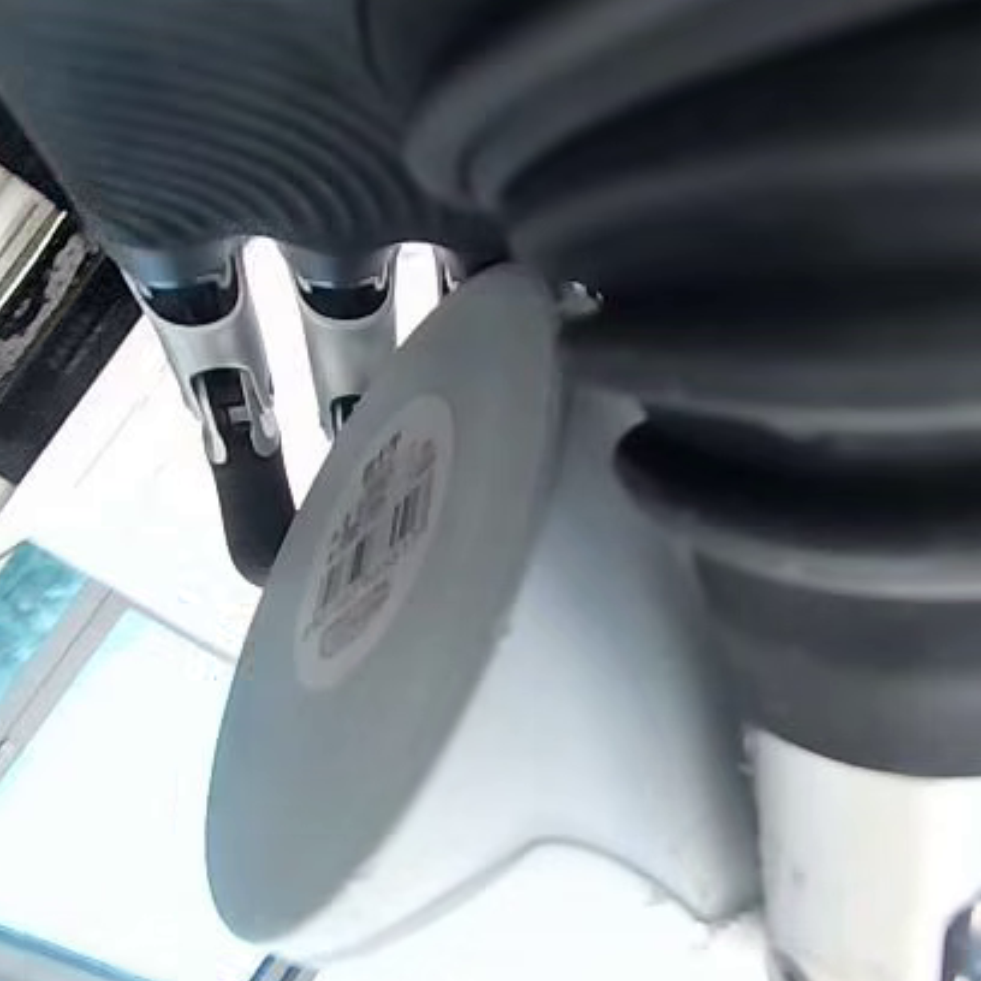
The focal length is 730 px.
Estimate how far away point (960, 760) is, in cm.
5.9
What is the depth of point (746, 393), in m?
0.050
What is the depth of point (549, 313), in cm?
8.2
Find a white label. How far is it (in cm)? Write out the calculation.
Location: (381, 530)
Endpoints: (312, 685), (439, 397)
Size in pixels = sqrt((439 - 312)^2 + (685 - 397)^2) = 315 px
Real size: about 4.3 cm
Depth = focal length * real size / size in pixels = 730 * 4.3 / 315 = 10.0 cm
